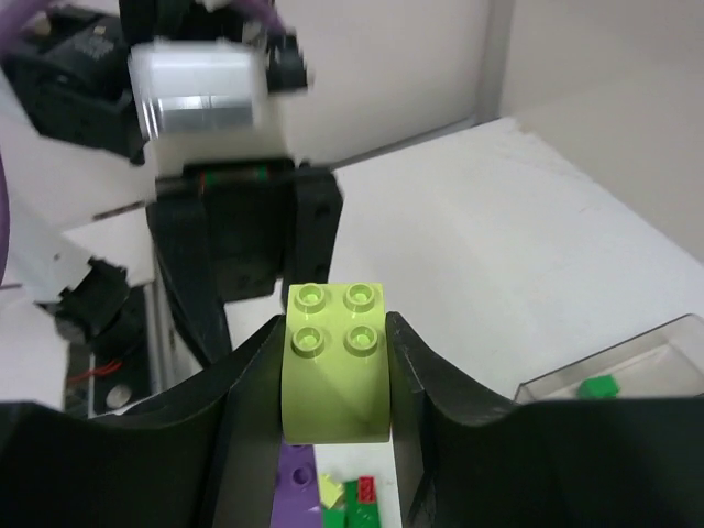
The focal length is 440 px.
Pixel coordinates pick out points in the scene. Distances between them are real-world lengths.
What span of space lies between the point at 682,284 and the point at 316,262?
1.909 ft

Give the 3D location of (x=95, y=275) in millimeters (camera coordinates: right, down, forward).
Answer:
(-300, 10, 500)

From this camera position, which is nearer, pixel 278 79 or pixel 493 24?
pixel 278 79

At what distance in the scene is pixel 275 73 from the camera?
14.6 centimetres

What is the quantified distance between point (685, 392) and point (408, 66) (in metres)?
0.679

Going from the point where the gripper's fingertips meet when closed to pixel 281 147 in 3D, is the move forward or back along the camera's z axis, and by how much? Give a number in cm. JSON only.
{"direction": "forward", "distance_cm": 4.8}

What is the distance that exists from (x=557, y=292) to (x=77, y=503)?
2.048ft

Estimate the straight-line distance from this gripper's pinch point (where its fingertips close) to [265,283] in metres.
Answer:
0.117

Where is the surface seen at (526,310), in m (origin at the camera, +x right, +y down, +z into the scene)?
(0.227, 0.058, 0.572)

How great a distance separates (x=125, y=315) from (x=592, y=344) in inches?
23.36

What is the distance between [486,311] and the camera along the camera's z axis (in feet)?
1.892

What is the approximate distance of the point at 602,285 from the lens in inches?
23.05

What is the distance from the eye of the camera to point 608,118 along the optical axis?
64.3cm

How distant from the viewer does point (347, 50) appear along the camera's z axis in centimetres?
75.5

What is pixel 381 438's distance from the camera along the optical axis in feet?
0.406

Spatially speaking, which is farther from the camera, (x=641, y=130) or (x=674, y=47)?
(x=641, y=130)

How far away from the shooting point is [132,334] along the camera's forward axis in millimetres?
575

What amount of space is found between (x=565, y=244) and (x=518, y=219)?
81mm

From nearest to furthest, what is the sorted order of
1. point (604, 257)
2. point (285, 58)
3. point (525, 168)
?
point (285, 58), point (604, 257), point (525, 168)

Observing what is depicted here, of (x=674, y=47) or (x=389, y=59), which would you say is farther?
(x=389, y=59)

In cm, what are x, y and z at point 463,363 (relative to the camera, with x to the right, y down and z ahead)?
(13.4, 11.8, 53.2)

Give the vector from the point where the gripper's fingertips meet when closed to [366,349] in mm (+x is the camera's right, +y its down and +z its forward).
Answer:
(9, 4, -26)

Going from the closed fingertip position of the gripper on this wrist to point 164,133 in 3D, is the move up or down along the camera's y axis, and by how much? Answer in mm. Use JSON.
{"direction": "up", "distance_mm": 62}

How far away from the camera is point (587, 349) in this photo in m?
0.528

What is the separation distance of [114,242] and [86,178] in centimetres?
11.8

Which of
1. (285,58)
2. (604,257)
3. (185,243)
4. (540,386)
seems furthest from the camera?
(604,257)

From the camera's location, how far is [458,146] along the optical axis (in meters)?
0.826
